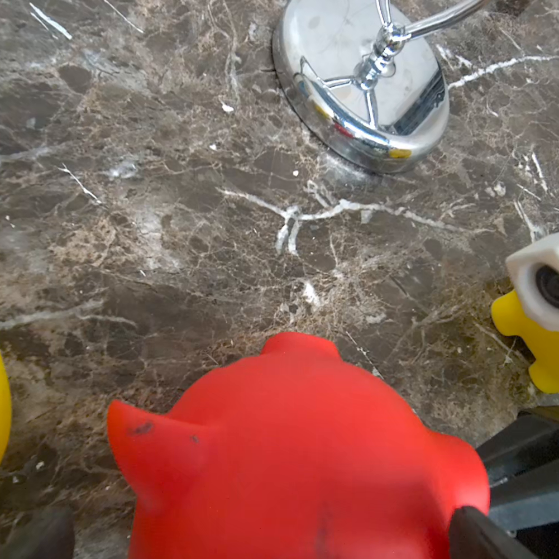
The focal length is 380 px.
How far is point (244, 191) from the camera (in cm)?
22.4
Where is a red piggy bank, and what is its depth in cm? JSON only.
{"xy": [297, 485], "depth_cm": 9.0}
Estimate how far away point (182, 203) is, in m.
0.207
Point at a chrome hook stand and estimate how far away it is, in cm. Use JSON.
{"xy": [361, 77], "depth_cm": 26.0}
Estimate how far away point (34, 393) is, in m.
0.157
